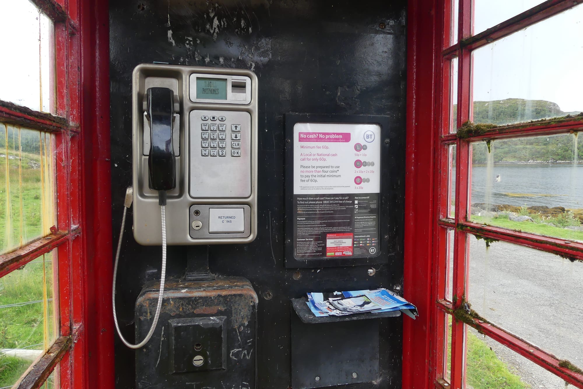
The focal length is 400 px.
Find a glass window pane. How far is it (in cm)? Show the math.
Position in the image: (453, 97)
Edges: (453, 132), (454, 58)
Size in the image = sqrt((454 - 453)**2 + (132 - 58)**2) = 74 px
Physical size ~ 17.0 cm
Depth = focal length * physical size / size in the image = 400 * 17.0 / 74 = 91.9 cm
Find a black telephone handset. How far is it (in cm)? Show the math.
Position in the image: (161, 141)
Edges: (159, 87), (162, 203)
Size in the image = sqrt((162 - 159)**2 + (203 - 87)**2) = 116 px
Physical size ~ 22.5 cm
Depth = focal length * physical size / size in the image = 400 * 22.5 / 116 = 77.6 cm
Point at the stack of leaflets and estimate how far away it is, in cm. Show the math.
Position in the image: (358, 302)
Edges: (306, 302), (415, 307)
Size in the image = sqrt((415 - 306)**2 + (307 - 302)**2) = 109 px
Physical size ~ 26.8 cm
Depth = focal length * physical size / size in the image = 400 * 26.8 / 109 = 98.3 cm
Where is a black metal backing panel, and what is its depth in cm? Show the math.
Position in the image: (386, 191)
Edges: (347, 115), (356, 264)
Size in the image = sqrt((356 - 347)**2 + (264 - 115)**2) = 149 px
Physical size ~ 39.3 cm
Depth = focal length * physical size / size in the image = 400 * 39.3 / 149 = 105.5 cm
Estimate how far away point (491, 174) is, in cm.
81.4
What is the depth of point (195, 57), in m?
0.964
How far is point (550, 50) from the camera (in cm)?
69.6
